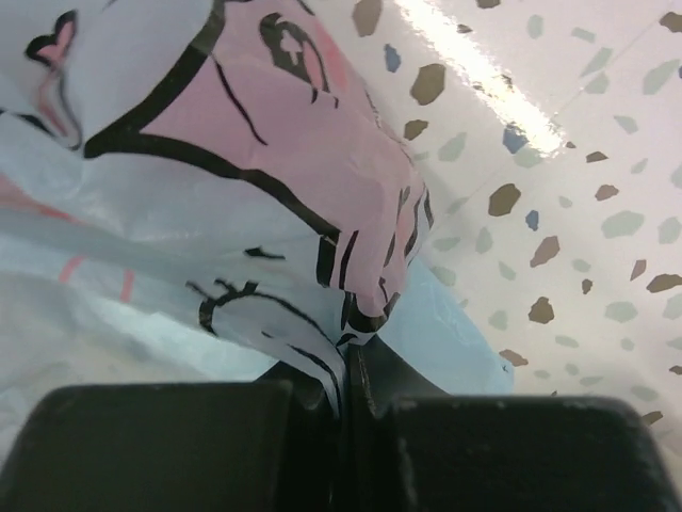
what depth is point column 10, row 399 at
About 29.2 cm.
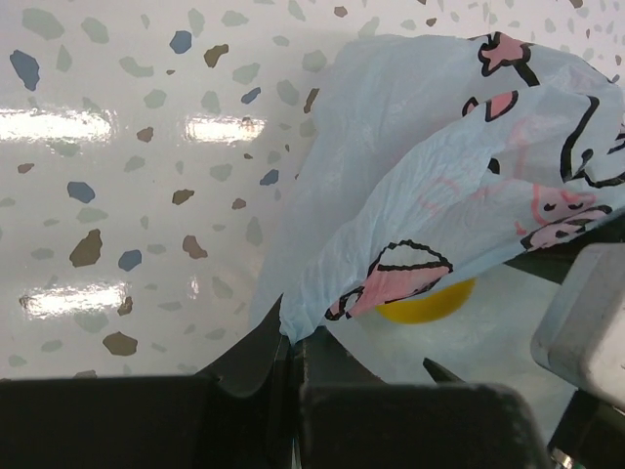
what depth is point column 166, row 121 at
About 24.6 cm.
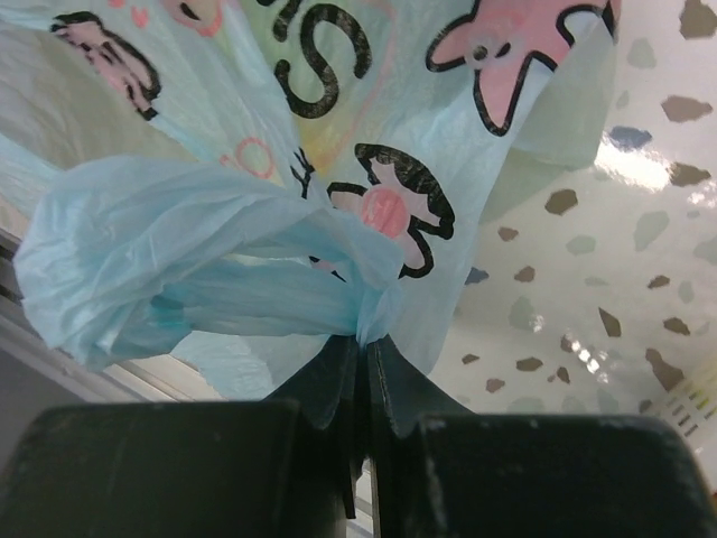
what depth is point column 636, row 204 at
About 21.8 cm.
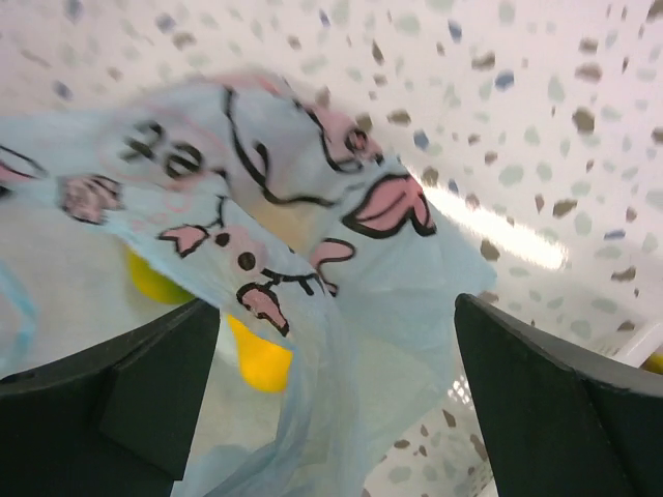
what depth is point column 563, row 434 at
About 7.8 cm.
